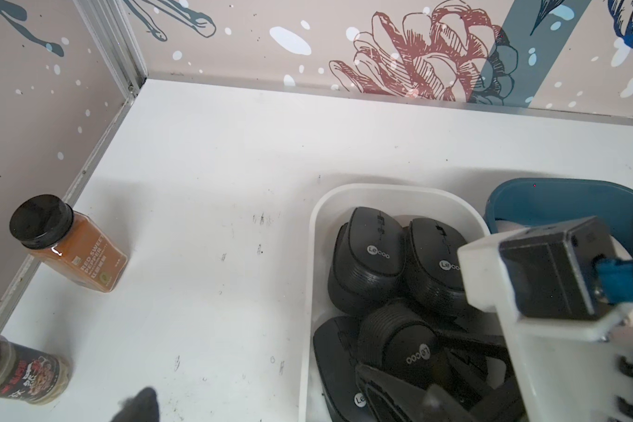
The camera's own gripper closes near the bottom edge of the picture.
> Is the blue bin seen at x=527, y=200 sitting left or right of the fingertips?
Going by the photo, right.
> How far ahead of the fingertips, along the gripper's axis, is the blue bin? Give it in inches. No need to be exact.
9 in along the approach axis.
